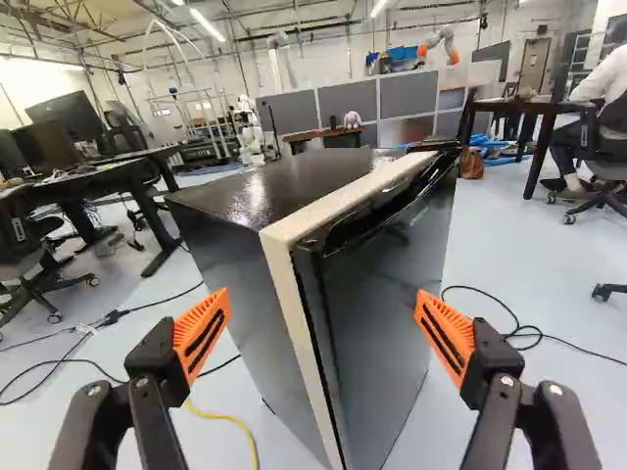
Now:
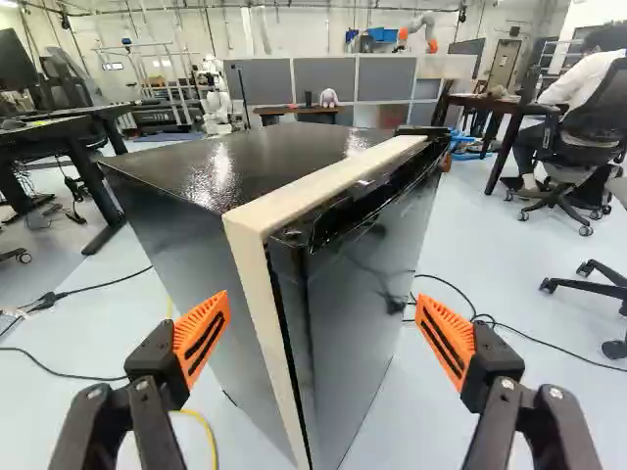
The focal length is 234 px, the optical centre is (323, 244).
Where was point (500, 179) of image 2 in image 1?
[539, 182]
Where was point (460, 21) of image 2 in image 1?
[482, 28]
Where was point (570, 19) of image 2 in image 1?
[601, 9]
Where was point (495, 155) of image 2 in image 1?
[531, 157]
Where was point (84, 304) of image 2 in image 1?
[143, 319]
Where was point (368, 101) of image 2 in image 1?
[392, 117]
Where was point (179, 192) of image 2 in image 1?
[224, 215]
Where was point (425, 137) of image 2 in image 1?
[435, 152]
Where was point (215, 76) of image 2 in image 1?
[248, 114]
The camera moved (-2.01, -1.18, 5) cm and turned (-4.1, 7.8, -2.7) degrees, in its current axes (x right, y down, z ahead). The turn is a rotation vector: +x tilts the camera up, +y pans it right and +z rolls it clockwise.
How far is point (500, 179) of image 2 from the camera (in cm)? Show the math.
In image 1: (539, 182)
Lens distortion: small
Without the rotation = (539, 182) rotated by (4.1, -7.8, 2.7) degrees = (492, 180)
Disparity in x = 492 − 500 = -8 px, too small to triangulate
Depth by eye ≈ 243.1 cm
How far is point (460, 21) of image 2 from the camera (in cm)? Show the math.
In image 1: (482, 28)
Lens distortion: too large to triangulate
Depth by eye ≈ 694.6 cm
